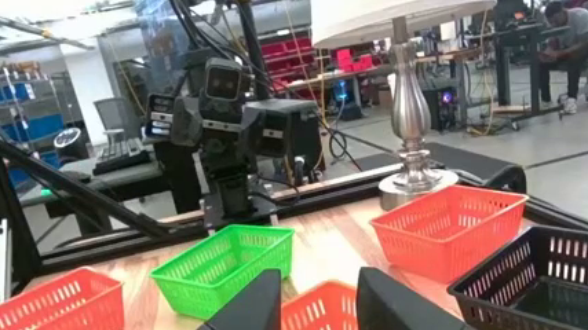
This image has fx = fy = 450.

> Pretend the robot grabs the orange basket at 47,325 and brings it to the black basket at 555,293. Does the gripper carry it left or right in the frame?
right
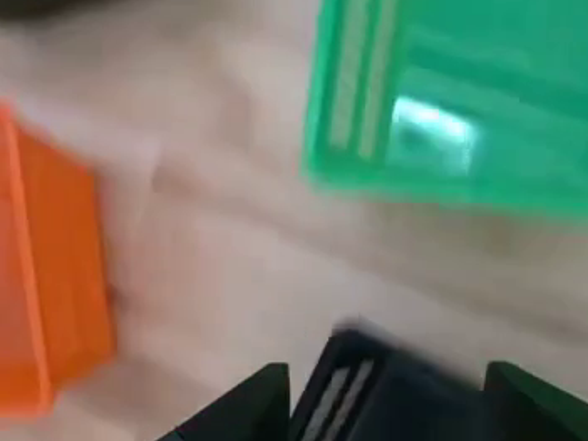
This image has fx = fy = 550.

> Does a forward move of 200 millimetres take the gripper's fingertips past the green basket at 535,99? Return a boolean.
true
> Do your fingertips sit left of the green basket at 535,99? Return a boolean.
true
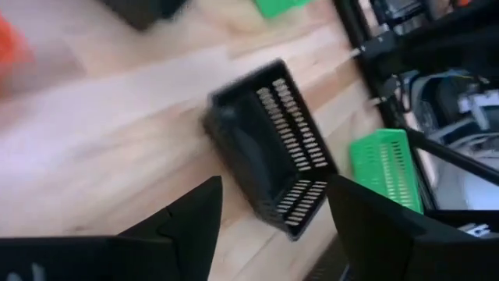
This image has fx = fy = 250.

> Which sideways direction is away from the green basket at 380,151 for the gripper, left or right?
left
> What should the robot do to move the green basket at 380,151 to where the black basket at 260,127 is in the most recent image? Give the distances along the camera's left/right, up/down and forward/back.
185 millimetres left, 32 millimetres up, 81 millimetres back
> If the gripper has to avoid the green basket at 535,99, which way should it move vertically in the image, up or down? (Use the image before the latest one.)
down
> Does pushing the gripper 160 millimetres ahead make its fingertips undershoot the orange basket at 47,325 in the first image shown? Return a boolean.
true
